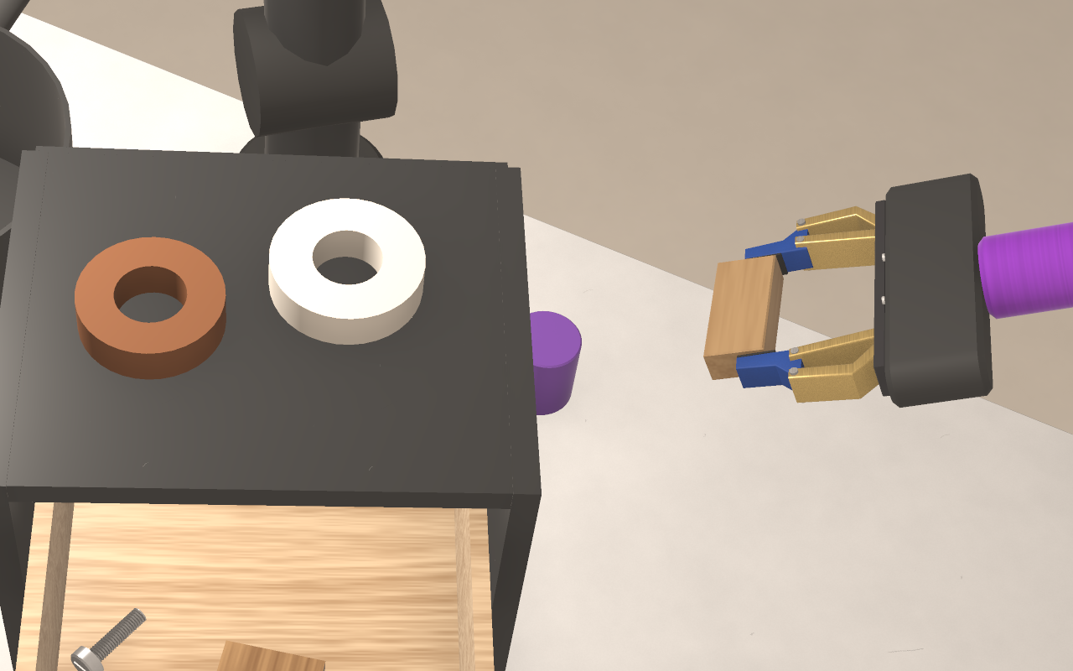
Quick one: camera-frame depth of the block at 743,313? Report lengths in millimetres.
1089 mm or so.
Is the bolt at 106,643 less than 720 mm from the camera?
no
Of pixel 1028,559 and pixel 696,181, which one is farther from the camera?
Pixel 696,181 is the farther one.
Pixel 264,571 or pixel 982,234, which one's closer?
Pixel 264,571 is in front.
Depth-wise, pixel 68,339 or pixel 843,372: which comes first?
Going with pixel 68,339.
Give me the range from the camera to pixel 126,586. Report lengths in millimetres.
Looks like 928 mm.
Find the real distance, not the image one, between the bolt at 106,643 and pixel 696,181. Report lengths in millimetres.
1416 mm or so.
